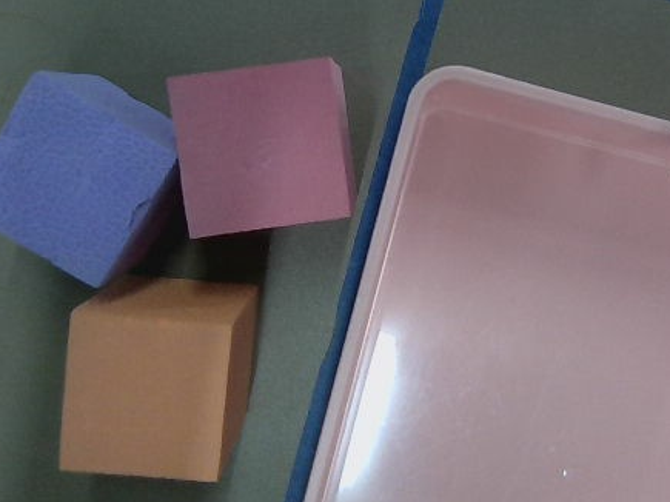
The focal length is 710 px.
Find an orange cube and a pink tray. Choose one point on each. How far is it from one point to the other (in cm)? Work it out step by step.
Orange cube: pixel (160, 348), depth: about 26.5 cm
Pink tray: pixel (629, 324), depth: about 33.8 cm
Gap across the image: about 19.6 cm
Depth gap = 33.8 - 26.5 = 7.3 cm
Straight-line distance = sqrt(gap across the image^2 + depth gap^2) = sqrt(19.6^2 + 7.3^2) = 20.9 cm
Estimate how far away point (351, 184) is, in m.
0.283
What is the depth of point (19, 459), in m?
0.329
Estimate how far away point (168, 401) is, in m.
0.266
